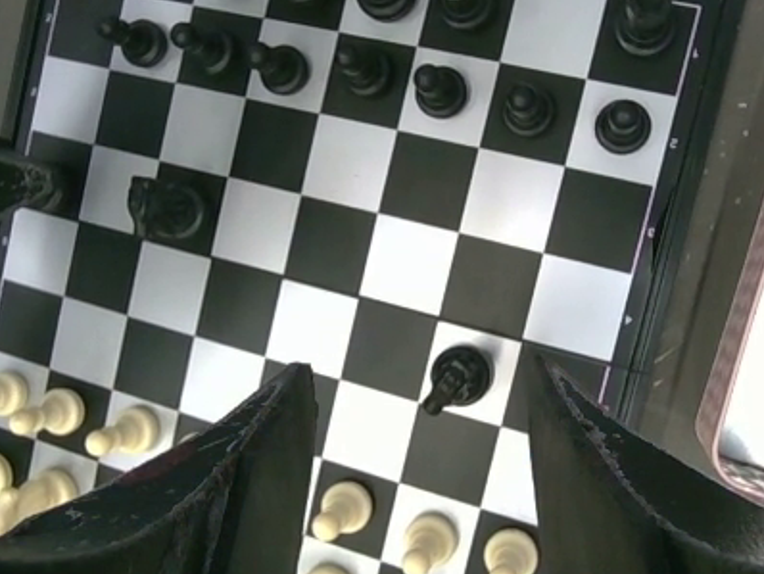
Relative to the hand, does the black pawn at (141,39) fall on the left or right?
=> left
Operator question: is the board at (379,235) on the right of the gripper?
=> no
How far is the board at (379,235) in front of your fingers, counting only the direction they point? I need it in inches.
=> 5.4 in
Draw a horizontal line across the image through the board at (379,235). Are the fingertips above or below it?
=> below
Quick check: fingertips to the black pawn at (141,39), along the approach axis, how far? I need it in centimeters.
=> 20.9 cm
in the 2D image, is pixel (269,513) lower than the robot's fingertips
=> yes
